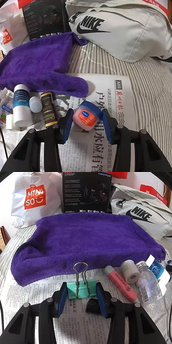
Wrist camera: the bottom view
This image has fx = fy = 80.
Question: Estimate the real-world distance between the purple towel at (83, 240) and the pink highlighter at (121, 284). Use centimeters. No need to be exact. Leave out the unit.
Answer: 13

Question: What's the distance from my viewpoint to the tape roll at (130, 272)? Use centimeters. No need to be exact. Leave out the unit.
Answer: 11

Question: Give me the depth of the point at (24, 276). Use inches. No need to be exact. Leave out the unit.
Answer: 4

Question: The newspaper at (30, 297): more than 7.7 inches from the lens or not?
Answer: nope

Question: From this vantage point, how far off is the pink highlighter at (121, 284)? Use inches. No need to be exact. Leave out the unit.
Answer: 5

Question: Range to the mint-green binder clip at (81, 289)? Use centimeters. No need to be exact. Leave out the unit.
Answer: 11

